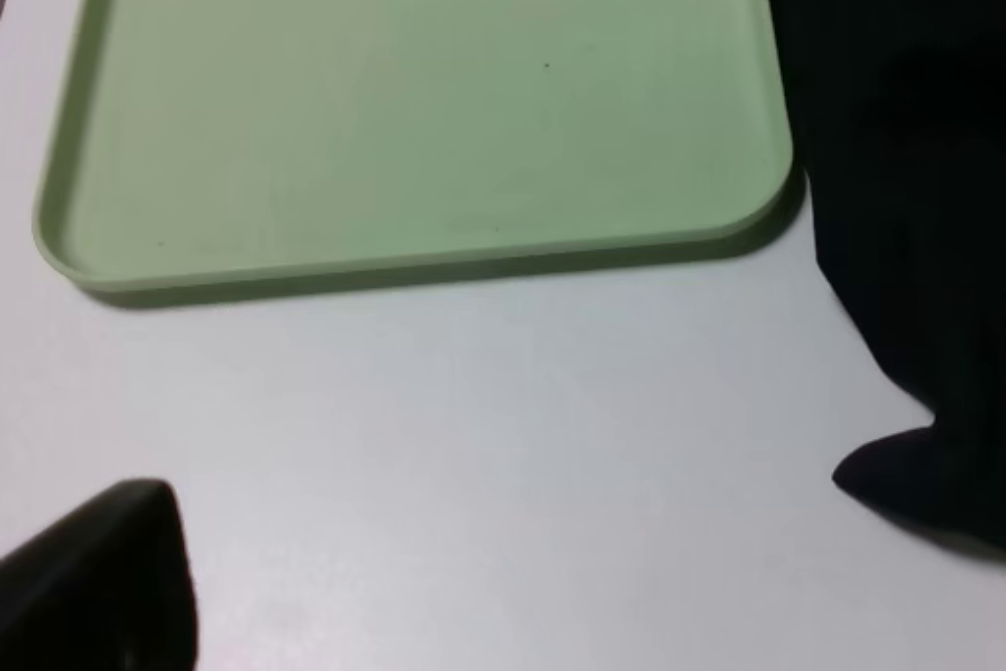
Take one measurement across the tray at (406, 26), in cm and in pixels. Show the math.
Physical span ≈ 26.6 cm
Edges: (77, 37), (771, 37)
Apparent span = 771 - 77 = 694 px
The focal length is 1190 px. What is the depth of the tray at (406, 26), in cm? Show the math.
Distance from the camera = focal length × physical span / apparent span = 1190 × 26.6 / 694 = 45.6 cm
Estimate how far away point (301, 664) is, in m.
0.341
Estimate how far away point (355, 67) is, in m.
0.452
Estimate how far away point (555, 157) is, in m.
0.424
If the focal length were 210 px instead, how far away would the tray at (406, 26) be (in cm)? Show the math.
Distance from the camera = focal length × physical span / apparent span = 210 × 26.6 / 694 = 8.0 cm
